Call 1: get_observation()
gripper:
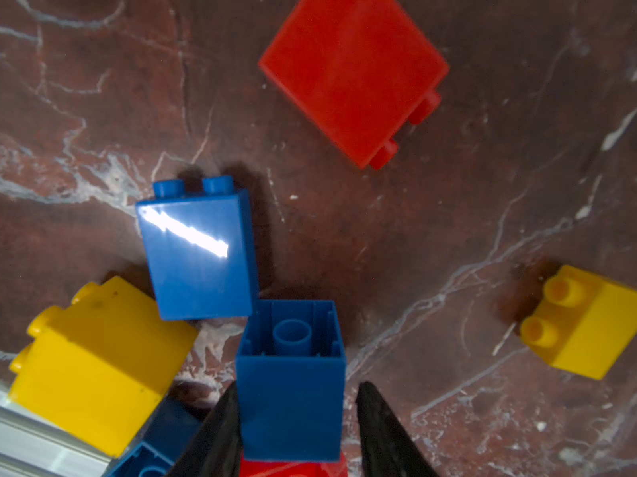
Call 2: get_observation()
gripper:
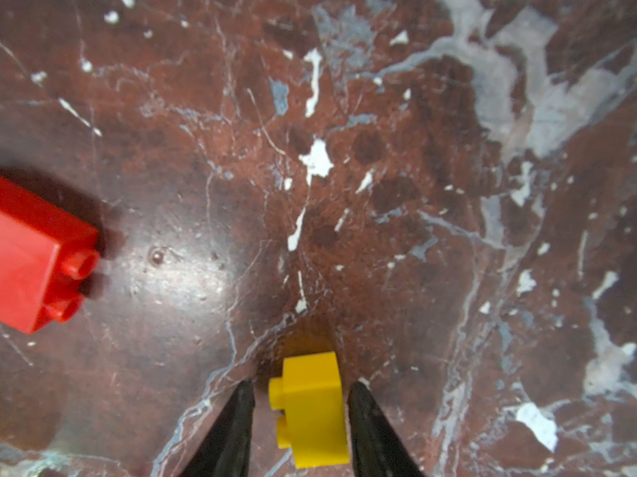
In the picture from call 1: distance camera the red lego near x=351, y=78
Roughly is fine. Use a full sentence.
The camera sees the red lego near x=351, y=78 at a depth of 7 cm.
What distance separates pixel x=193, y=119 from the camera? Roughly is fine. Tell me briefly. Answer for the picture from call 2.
The depth of pixel x=193, y=119 is 8 cm.
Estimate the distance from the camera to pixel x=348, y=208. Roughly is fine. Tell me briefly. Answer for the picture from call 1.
Pixel x=348, y=208 appears at a camera distance of 10 cm.
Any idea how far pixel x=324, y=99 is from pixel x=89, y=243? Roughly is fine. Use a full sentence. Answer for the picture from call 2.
The direct distance between pixel x=324, y=99 and pixel x=89, y=243 works out to 8 cm.
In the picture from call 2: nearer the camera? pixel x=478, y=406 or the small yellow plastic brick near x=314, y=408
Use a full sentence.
Weighing pixel x=478, y=406 against the small yellow plastic brick near x=314, y=408 for camera distance, the nearer is the small yellow plastic brick near x=314, y=408.
